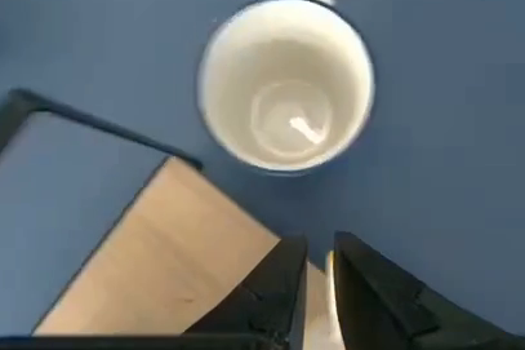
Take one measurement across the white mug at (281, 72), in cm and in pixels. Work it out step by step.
Physical size ~ 7.9 cm
Endpoints: (198, 101), (363, 45)
Apparent size = sqrt((363 - 198)**2 + (101 - 45)**2) = 174 px
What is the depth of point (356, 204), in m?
0.295
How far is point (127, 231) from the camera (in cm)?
25.9
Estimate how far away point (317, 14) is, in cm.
18.8
